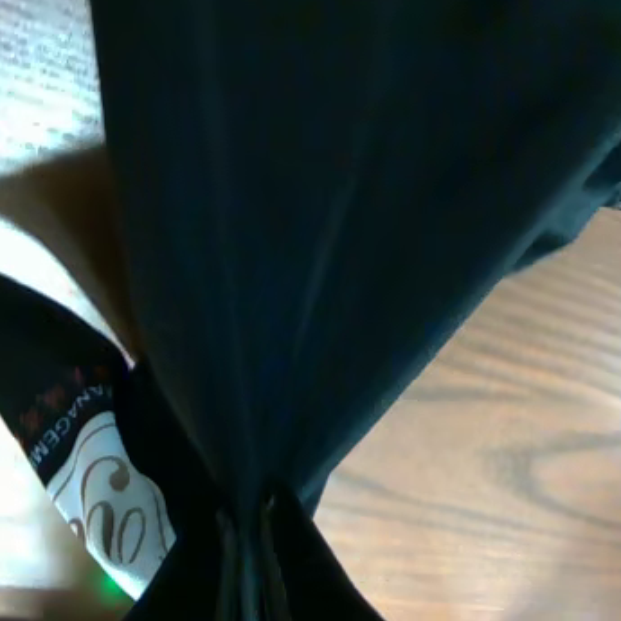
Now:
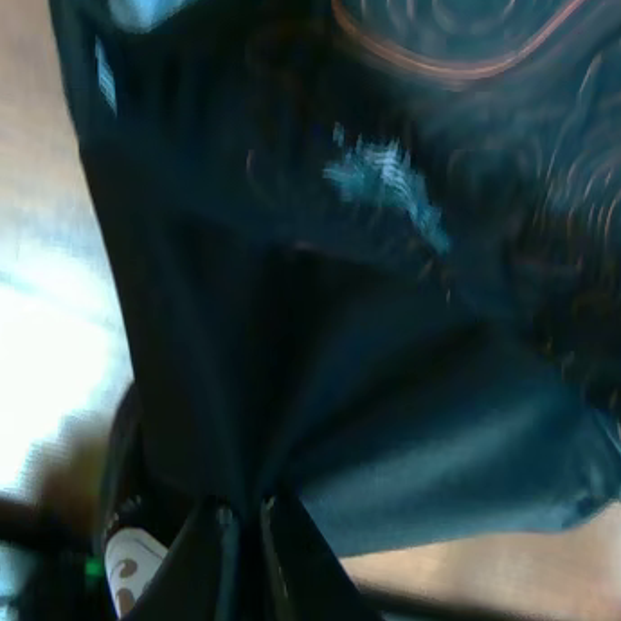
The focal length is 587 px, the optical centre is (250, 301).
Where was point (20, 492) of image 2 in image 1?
[18, 614]
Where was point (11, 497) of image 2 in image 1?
[8, 619]
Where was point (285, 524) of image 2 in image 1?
on the gripper
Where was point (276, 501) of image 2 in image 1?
on the gripper
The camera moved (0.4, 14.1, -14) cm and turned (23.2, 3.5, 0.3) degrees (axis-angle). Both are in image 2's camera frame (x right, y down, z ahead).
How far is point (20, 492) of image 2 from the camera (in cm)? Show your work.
Same point in image 1: (18, 614)
Lens distortion: small
Without the rotation = (18, 614) rotated by (-23.2, -3.5, -0.3) degrees = (-131, 1058)
Parallax in y = 1058 - 492 = 566 px
Pixels from centre = 1058 - 301 = 757 px
Depth = (focal length * move down - pixels from centre * move ahead) / parallax = (587 * 14.1 - 757 * (-14)) / 566 = (8276.7 - (-10598)) / 566 = 18874.7 / 566 = 33.3 cm
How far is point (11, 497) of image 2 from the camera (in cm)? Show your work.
Same point in image 1: (8, 619)
Lens distortion: small
Without the rotation = (8, 619) rotated by (-23.2, -3.5, -0.3) degrees = (-148, 1069)
Parallax in y = 1069 - 497 = 572 px
Pixels from centre = 1069 - 301 = 768 px
Depth = (focal length * move down - pixels from centre * move ahead) / parallax = (587 * 14.1 - 768 * (-14)) / 572 = (8276.7 - (-10752)) / 572 = 19028.7 / 572 = 33.3 cm
